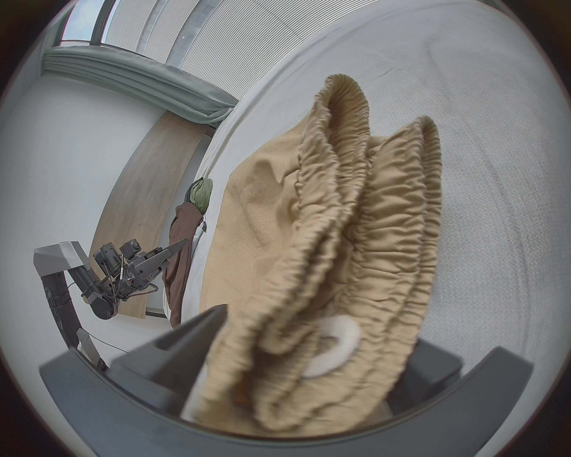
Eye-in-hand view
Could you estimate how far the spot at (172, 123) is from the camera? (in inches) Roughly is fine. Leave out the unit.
35
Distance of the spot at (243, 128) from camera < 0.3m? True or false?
False.
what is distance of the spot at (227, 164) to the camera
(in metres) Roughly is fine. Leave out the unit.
0.39
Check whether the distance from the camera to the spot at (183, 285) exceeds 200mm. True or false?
True.
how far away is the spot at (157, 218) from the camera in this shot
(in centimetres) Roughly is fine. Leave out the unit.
76
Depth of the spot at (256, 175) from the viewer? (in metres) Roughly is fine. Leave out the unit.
0.15
